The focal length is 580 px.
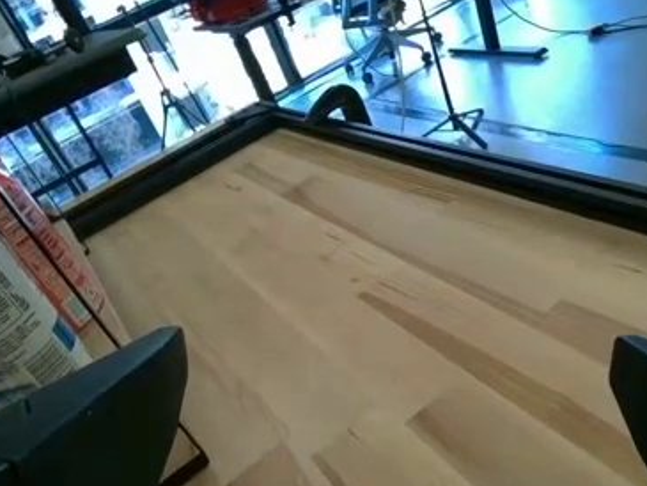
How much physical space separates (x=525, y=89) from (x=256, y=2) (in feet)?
4.369

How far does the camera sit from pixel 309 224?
0.512 m

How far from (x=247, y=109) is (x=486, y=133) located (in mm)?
1935

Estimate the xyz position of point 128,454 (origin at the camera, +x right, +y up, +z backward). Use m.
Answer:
(-0.028, -0.031, -0.084)

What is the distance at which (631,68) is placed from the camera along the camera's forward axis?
8.326 ft

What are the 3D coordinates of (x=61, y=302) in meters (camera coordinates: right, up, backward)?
(-0.162, -0.037, -0.367)

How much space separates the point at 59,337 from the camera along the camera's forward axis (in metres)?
0.308

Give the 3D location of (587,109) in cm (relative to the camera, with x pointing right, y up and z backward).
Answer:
(111.1, 56.2, -238.1)

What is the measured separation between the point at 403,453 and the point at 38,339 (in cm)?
19.0

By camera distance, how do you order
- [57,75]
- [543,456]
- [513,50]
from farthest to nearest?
[513,50]
[57,75]
[543,456]

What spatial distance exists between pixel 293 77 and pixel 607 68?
1761 mm

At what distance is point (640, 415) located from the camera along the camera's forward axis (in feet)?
0.312

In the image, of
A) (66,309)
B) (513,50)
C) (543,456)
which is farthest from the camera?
(513,50)

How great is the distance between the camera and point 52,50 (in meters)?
1.081

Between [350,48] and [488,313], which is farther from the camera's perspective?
[350,48]

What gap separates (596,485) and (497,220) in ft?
0.704

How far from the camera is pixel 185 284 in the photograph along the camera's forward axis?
0.504m

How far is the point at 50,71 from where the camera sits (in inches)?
40.66

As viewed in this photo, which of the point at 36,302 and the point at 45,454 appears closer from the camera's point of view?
the point at 45,454

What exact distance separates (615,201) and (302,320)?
21.7 cm

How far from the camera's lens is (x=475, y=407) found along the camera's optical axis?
28.1cm

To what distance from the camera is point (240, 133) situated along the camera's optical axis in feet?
2.507

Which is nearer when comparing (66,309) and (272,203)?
(66,309)
